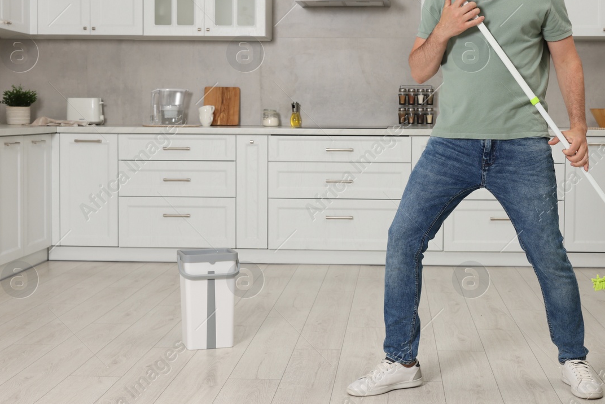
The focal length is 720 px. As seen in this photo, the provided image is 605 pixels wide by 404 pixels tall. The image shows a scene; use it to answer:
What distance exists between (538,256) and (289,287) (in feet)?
5.63

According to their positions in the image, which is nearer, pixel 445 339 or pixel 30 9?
pixel 445 339

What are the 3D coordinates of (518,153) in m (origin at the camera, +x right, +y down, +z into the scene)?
(0.60, -0.13, 1.97)

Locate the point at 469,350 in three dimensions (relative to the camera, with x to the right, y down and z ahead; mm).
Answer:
(590, 523, 2543)

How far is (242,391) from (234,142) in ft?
6.79

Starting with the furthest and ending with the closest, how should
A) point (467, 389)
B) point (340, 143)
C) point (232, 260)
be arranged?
1. point (340, 143)
2. point (232, 260)
3. point (467, 389)

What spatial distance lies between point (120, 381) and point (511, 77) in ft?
4.87

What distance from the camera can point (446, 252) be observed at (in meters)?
3.96

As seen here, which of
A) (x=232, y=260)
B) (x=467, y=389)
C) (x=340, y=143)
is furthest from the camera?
(x=340, y=143)

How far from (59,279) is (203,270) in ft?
4.90

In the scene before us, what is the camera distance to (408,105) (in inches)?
170

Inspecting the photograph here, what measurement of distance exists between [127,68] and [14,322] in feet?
6.99

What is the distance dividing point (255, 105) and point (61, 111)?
1.24 metres

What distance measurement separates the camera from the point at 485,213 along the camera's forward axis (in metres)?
3.90

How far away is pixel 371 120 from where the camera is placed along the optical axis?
14.8 ft

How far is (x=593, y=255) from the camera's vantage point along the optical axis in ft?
12.8

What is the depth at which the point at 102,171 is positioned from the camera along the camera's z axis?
417 centimetres

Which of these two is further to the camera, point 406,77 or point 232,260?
point 406,77

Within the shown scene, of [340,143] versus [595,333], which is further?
[340,143]

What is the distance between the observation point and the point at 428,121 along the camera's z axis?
430cm

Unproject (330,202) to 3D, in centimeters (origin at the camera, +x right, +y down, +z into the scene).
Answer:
(16, 0, 401)

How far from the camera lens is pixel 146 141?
4.12 metres

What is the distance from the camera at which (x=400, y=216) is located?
6.76 feet
